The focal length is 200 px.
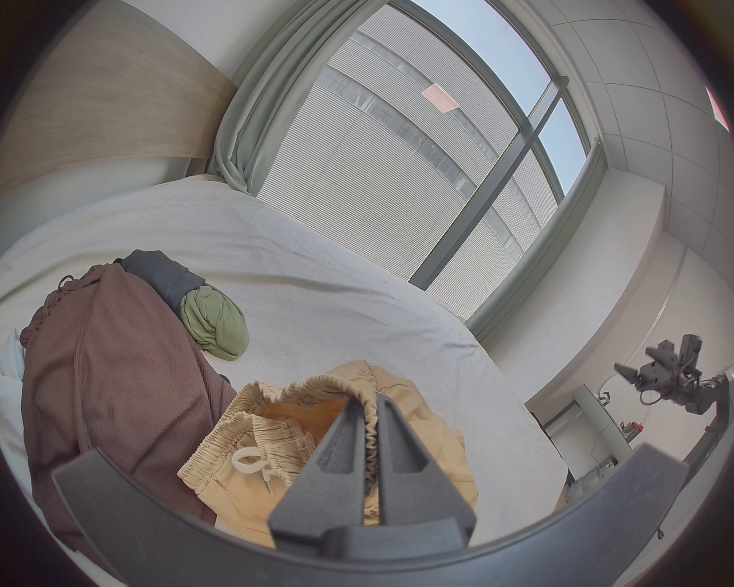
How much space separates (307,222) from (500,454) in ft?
4.645

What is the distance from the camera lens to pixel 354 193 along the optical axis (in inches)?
45.64

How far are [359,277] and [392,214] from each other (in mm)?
657

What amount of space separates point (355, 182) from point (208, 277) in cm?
105.1

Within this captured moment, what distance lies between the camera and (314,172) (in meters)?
1.030

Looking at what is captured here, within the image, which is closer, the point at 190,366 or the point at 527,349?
the point at 190,366

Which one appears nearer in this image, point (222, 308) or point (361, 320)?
point (222, 308)

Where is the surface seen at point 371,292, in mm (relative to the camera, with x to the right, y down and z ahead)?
(19, -6, 812)

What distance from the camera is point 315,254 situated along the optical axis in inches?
30.69

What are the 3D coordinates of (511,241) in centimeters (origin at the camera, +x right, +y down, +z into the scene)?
(129.0, -46.2, 149.6)

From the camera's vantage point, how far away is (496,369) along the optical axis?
1.007m

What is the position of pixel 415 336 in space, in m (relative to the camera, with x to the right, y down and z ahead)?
(0.180, 0.159, 0.713)

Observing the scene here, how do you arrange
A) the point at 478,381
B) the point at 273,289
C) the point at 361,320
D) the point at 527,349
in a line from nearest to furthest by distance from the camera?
1. the point at 273,289
2. the point at 361,320
3. the point at 478,381
4. the point at 527,349

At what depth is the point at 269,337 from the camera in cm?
33.5

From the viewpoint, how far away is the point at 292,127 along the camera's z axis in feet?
2.812

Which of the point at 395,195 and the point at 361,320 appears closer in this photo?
the point at 361,320

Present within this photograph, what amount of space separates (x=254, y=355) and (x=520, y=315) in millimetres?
2248

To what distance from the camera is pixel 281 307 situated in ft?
1.374

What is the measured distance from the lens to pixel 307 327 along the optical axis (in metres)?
0.420

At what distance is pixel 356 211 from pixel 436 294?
925 millimetres

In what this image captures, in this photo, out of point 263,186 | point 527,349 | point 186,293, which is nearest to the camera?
point 186,293

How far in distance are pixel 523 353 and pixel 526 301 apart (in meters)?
0.528

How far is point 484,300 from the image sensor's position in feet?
5.834
